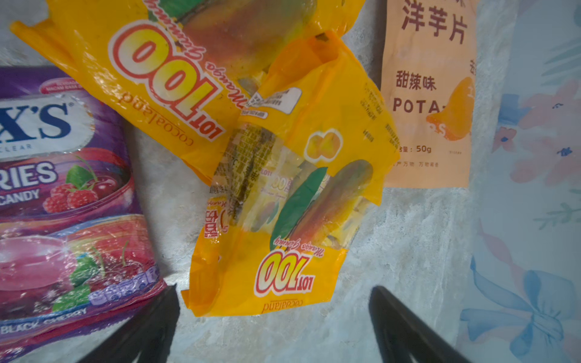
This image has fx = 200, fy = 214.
Q: Which way should a virtual pan shift the view, left or right, so that the yellow-orange packet located at (428,80) drifts toward the edge?
A: Left.
Q: If the snack packet located at (311,155) and the yellow-orange packet located at (428,80) were towed in a line straight toward the camera, would the snack packet located at (311,155) be in front?
A: Yes.
Q: Relative to the gripper in the camera image, which side does the yellow-orange packet located at (428,80) occupy, right or left?
A: Right.
